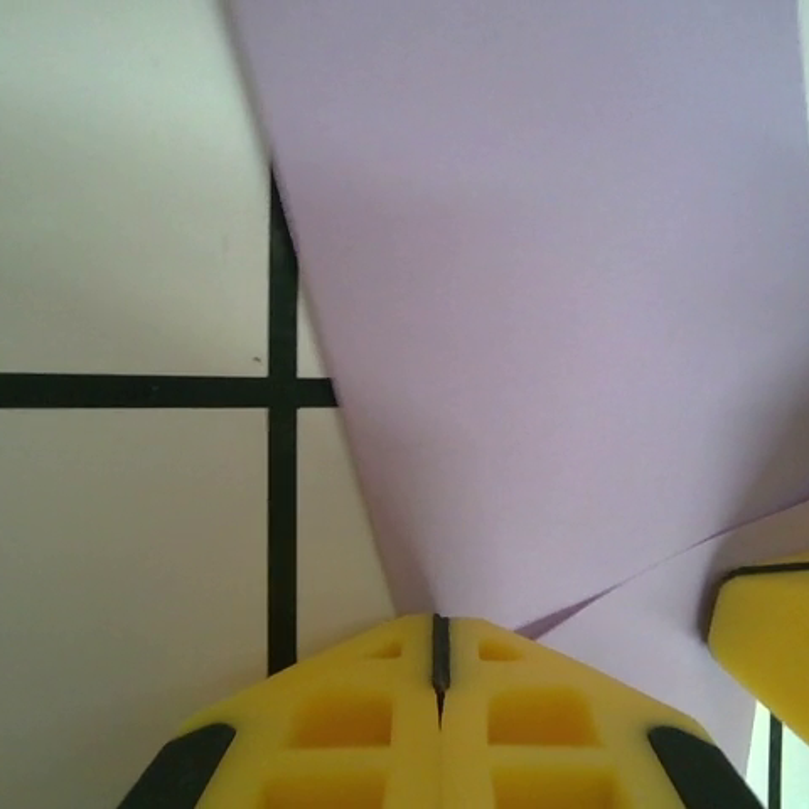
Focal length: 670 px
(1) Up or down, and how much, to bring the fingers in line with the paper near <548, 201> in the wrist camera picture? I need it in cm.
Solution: up 5.5 centimetres
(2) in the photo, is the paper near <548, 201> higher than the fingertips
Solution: yes
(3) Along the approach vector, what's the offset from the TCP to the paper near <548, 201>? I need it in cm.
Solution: 3.9 centimetres
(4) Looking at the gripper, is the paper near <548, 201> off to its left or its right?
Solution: right
